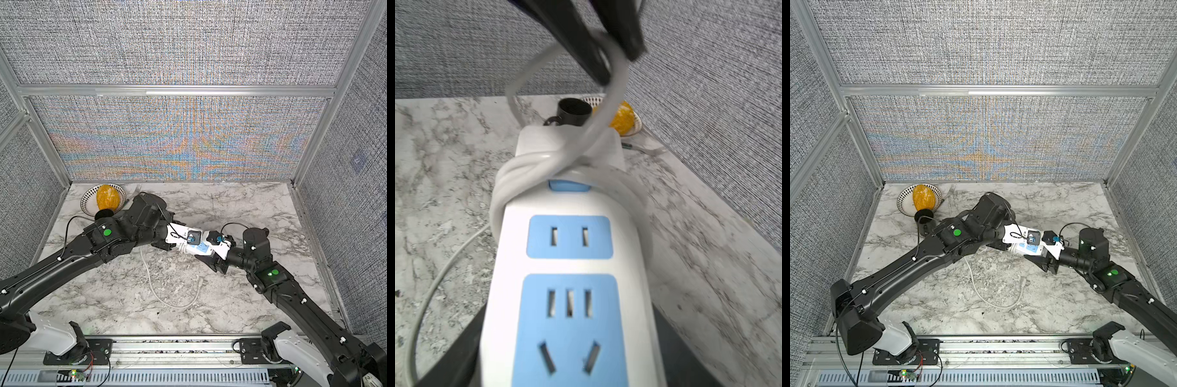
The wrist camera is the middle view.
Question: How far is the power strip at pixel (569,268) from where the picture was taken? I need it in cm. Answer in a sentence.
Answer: The distance between the lens and the power strip at pixel (569,268) is 8.0 cm.

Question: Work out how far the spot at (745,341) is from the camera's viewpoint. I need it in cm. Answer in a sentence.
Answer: Looking through the camera, the spot at (745,341) is about 34.6 cm away.

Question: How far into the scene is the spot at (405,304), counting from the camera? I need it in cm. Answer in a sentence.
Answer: The spot at (405,304) sits 25.6 cm from the camera.

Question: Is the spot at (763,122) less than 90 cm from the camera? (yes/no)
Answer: yes

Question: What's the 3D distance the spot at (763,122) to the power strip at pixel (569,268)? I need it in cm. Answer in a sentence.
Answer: From the spot at (763,122) to the power strip at pixel (569,268) it is 55.9 cm.

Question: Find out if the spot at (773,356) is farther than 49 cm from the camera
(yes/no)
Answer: no

